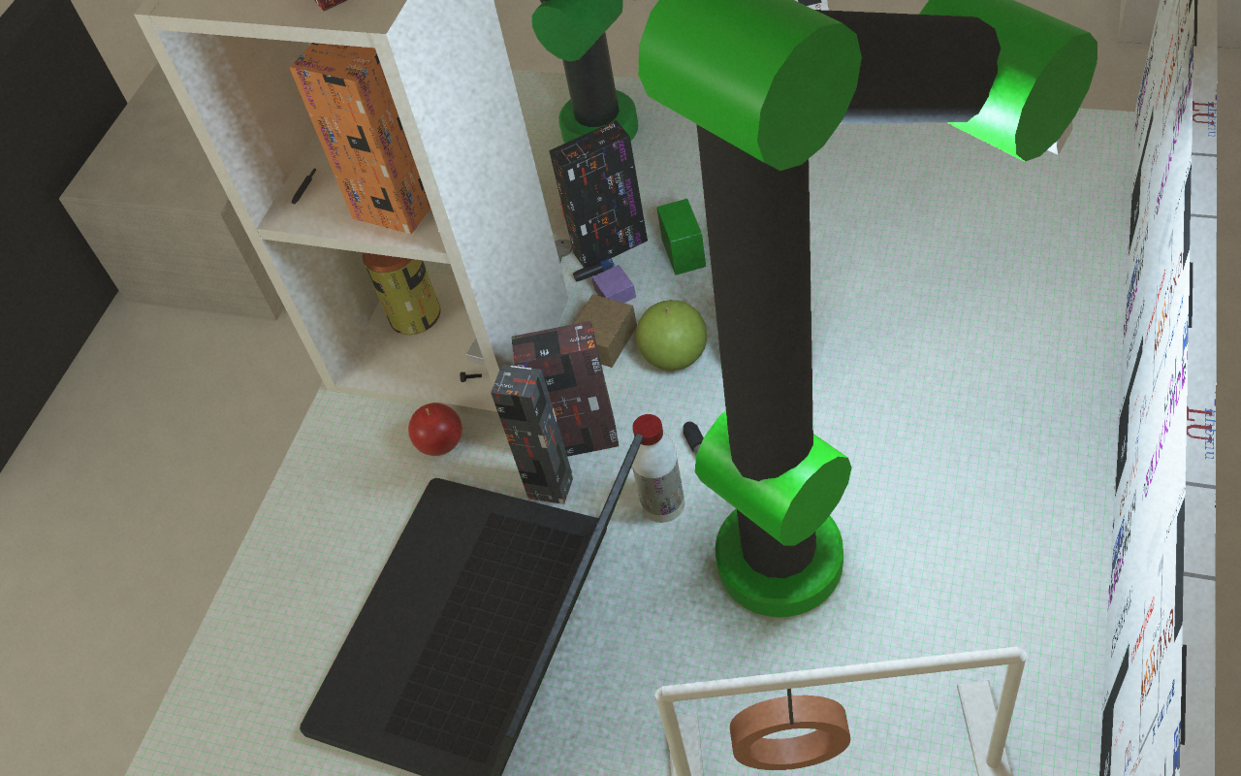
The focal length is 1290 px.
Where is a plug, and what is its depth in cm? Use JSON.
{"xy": [593, 270], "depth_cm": 162.9}
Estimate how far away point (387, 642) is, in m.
1.343
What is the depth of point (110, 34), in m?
3.723
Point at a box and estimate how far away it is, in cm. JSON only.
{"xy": [609, 326], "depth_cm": 153.1}
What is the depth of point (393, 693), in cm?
130.7
